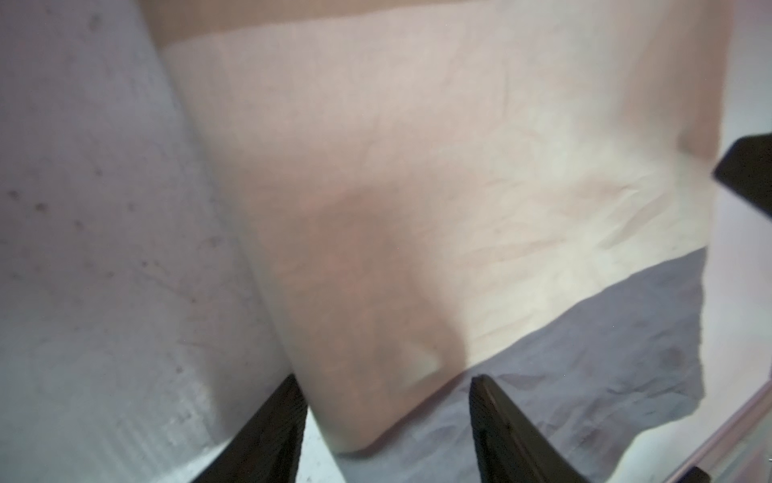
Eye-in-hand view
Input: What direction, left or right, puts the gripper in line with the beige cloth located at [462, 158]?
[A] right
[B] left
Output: [A] right
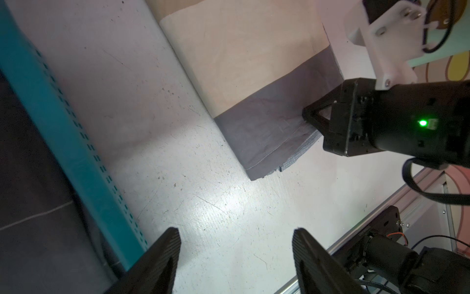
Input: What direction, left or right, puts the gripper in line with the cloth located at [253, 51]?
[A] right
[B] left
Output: [A] right
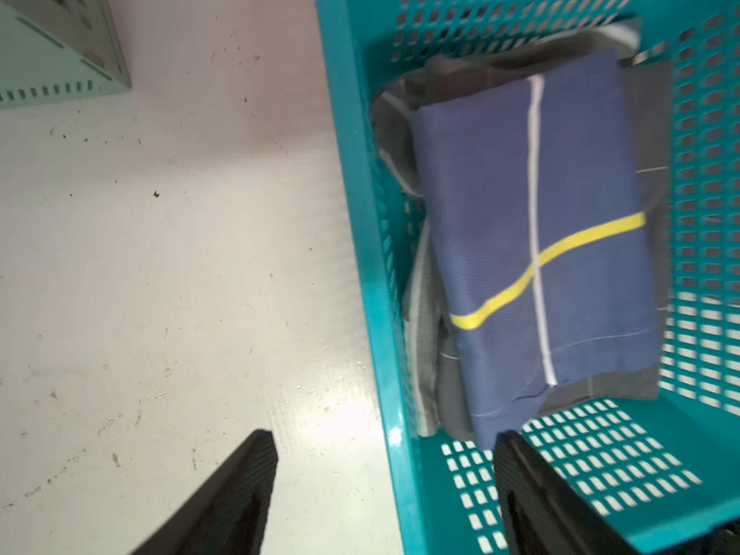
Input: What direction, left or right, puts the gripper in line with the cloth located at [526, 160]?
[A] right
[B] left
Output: [A] right
